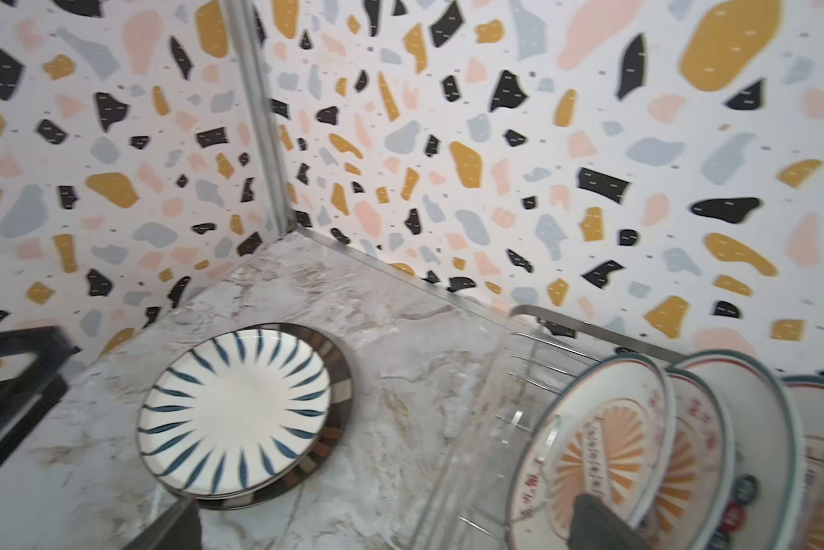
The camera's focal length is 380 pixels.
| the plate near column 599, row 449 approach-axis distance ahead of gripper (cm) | 15.5 |
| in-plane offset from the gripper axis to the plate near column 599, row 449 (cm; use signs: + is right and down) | (+16.5, +14.1) |
